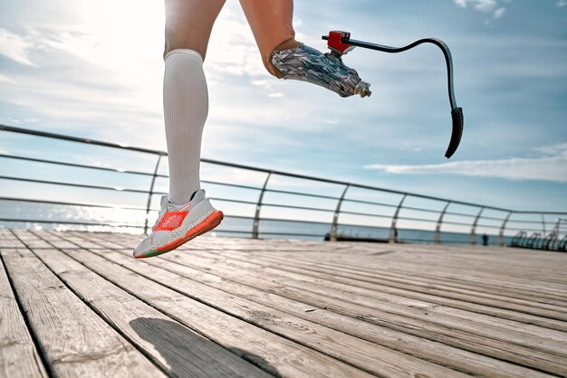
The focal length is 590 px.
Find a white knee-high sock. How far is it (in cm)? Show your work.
Pixel: (185, 119)
Edge pixels: (183, 203), (185, 49)
Span in pixels = sqrt((185 - 183)^2 + (203 - 49)^2) = 154 px
Real span ≈ 37.8 cm
Distance = focal length * real span / span in pixels = 590 * 37.8 / 154 = 144.8 cm
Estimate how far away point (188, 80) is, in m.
1.46
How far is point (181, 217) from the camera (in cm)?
141.6
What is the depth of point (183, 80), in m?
1.46
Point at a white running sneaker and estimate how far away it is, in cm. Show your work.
Pixel: (178, 225)
Edge pixels: (134, 253), (211, 204)
Span in pixels = sqrt((211 - 134)^2 + (253 - 204)^2) = 91 px
Real span ≈ 21.8 cm
Distance = focal length * real span / span in pixels = 590 * 21.8 / 91 = 141.3 cm
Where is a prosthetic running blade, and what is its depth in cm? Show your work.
Pixel: (456, 112)
Edge pixels: (333, 31), (464, 119)
Span in pixels = sqrt((464 - 333)^2 + (119 - 31)^2) = 158 px
Real span ≈ 39.3 cm
Distance = focal length * real span / span in pixels = 590 * 39.3 / 158 = 146.8 cm
